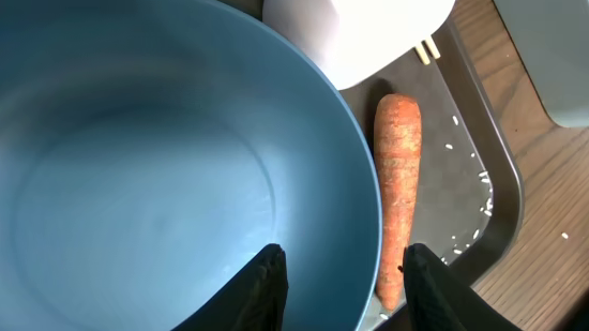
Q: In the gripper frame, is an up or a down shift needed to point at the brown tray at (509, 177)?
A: down
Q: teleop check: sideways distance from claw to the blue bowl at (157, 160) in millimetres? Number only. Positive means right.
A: -90
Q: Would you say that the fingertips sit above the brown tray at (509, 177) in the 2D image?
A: no
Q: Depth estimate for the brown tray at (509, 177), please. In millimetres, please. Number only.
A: 236
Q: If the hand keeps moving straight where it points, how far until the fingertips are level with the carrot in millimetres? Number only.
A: 91
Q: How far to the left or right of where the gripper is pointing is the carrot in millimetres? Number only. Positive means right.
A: 31
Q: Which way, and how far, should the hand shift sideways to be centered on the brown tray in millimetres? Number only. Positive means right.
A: 114
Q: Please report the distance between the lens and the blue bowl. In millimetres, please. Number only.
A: 171
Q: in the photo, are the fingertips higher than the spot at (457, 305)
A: yes
